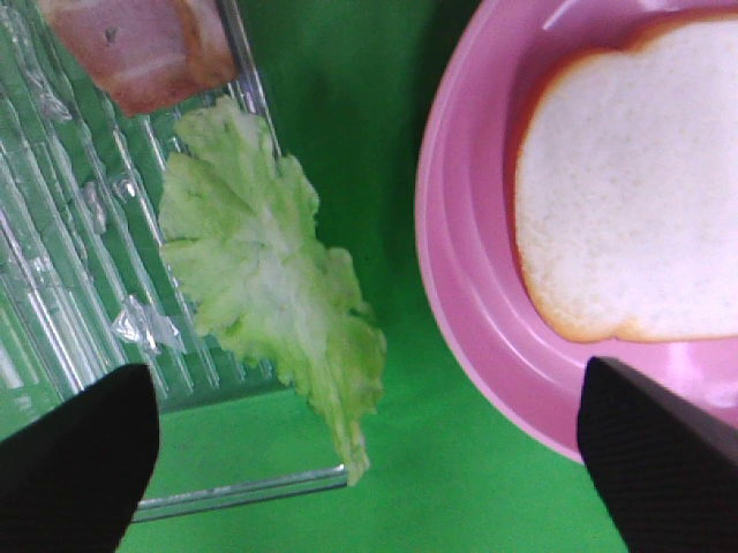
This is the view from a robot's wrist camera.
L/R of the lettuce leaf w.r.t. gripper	left
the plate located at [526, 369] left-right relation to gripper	right
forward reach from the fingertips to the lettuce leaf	3 in
